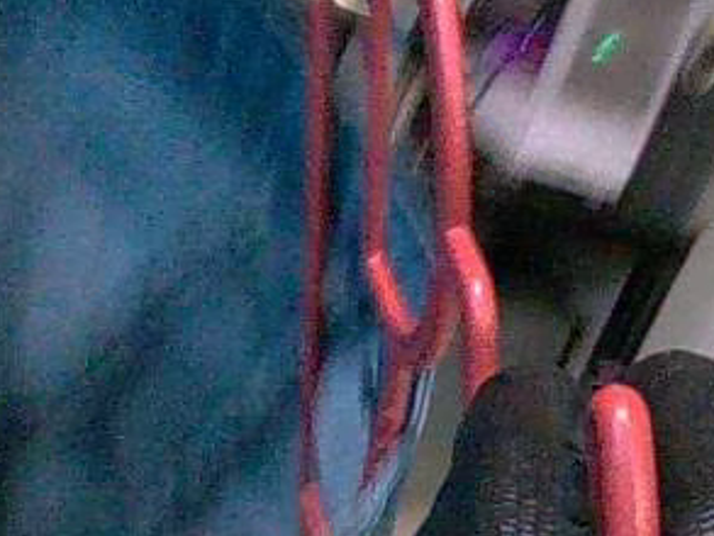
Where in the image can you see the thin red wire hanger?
[405, 159]

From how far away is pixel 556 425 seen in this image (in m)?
0.08

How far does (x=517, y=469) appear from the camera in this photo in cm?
7.1

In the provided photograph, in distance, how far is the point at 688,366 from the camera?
0.274 feet

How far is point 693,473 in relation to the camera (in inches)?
2.76

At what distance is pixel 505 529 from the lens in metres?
0.07

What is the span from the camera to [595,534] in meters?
0.07

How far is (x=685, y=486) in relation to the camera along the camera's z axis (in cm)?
7.0
